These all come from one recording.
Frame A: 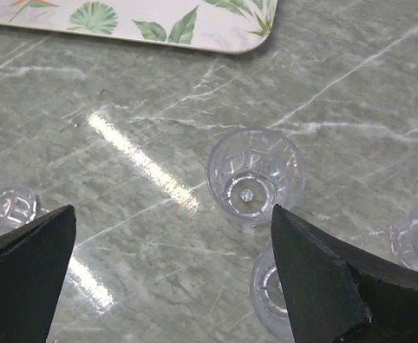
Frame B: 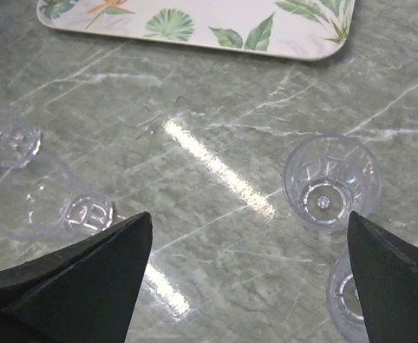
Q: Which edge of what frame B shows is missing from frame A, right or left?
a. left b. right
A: a.
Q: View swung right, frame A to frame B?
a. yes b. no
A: b.
